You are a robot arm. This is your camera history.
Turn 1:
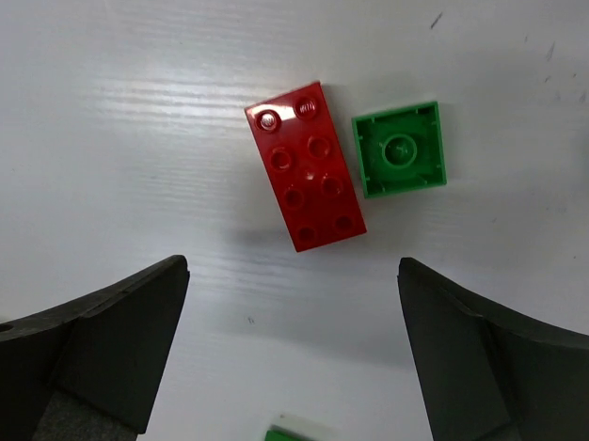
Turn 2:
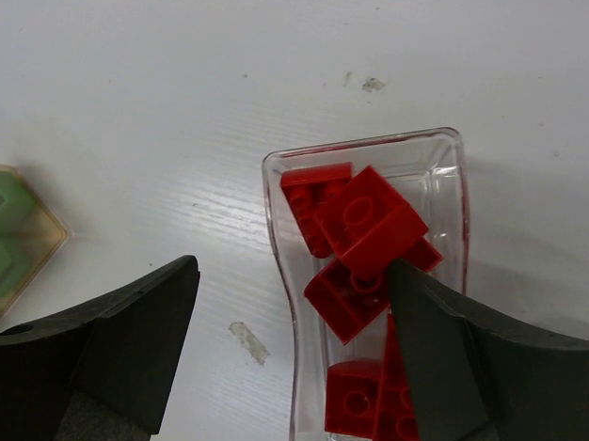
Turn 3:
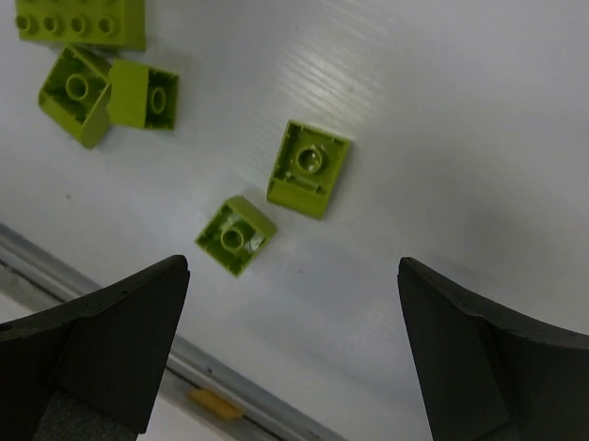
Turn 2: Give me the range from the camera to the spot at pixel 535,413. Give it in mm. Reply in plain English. I'd say 57 millimetres.
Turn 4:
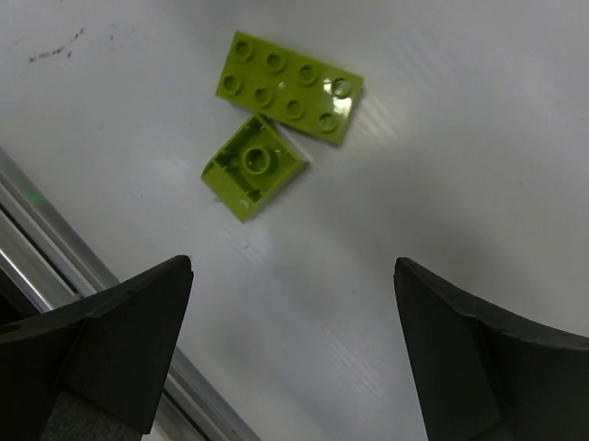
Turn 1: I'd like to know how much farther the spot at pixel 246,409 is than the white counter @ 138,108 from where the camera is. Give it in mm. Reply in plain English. The spot at pixel 246,409 is farther by 39 millimetres.
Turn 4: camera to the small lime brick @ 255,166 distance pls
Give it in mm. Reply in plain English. Maybe 183 millimetres.
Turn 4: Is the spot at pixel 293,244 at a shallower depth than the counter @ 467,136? Nope
